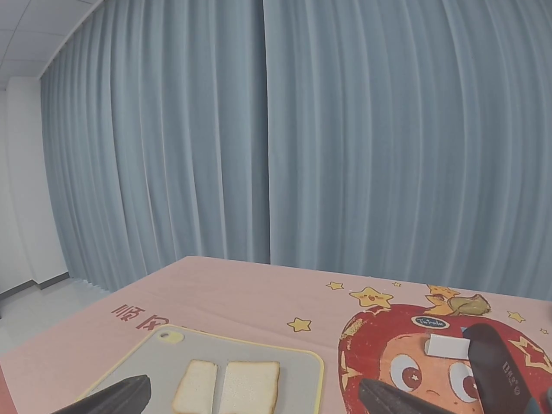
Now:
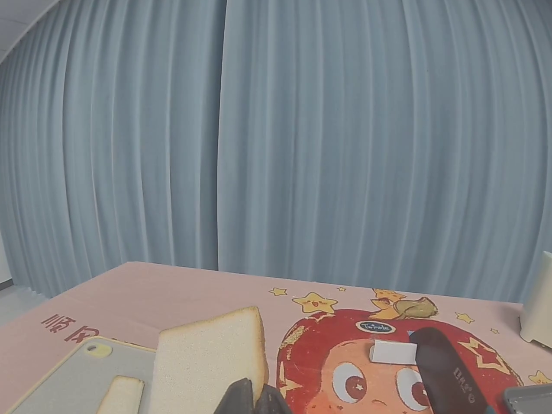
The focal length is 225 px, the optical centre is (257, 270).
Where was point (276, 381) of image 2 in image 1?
[338, 368]
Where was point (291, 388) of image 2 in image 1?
[352, 375]
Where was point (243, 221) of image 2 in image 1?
[295, 216]
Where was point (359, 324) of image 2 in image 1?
[414, 318]
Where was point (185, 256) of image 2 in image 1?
[238, 249]
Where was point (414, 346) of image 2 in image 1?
[467, 341]
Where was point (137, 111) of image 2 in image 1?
[186, 112]
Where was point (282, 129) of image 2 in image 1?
[331, 124]
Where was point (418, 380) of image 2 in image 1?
[469, 374]
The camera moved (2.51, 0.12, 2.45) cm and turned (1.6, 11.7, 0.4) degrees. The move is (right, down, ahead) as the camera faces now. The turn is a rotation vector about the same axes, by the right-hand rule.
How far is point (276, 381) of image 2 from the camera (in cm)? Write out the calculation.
In image 1: (338, 368)
Lens distortion: too large to triangulate
Depth by eye ≈ 23.7 cm
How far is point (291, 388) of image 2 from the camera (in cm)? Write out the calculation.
In image 1: (352, 375)
Lens distortion: too large to triangulate
Depth by eye ≈ 22.7 cm
